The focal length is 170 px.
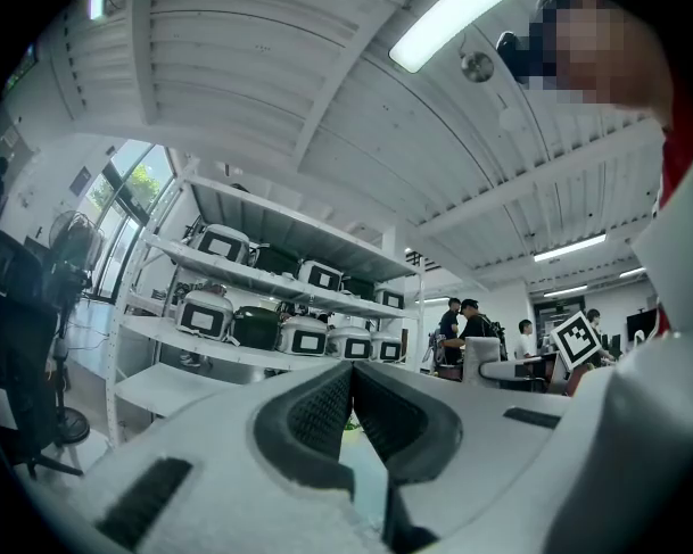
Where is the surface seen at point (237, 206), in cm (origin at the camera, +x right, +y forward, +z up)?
(-73.1, 98.8, 47.1)

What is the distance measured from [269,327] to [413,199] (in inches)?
85.36

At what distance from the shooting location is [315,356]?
3.618ft

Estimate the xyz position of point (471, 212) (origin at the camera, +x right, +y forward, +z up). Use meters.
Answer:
(1.543, 1.754, 0.804)

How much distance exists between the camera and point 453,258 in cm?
307.0

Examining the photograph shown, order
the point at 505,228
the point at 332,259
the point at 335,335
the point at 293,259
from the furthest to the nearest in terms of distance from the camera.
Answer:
the point at 505,228
the point at 332,259
the point at 335,335
the point at 293,259

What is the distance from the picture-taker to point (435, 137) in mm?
1214

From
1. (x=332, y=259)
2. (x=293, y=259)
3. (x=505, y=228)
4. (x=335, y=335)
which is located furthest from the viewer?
(x=505, y=228)

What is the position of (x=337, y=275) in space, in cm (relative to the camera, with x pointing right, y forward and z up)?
(-6.7, 125.3, 0.8)

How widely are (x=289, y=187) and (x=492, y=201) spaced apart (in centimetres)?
232.4

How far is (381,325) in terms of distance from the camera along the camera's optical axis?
1.849 m

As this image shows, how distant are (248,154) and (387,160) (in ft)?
4.786

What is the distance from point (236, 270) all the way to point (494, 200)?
8.122ft

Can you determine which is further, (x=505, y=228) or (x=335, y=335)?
(x=505, y=228)

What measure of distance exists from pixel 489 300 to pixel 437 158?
426.3cm

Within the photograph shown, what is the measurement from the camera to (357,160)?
1642 millimetres

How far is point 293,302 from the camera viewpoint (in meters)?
1.527

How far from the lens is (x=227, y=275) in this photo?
106.2 centimetres

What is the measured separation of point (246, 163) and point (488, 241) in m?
3.688

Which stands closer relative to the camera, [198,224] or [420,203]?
[198,224]

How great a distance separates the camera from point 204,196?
88.1 centimetres

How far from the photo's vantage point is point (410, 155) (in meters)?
1.465
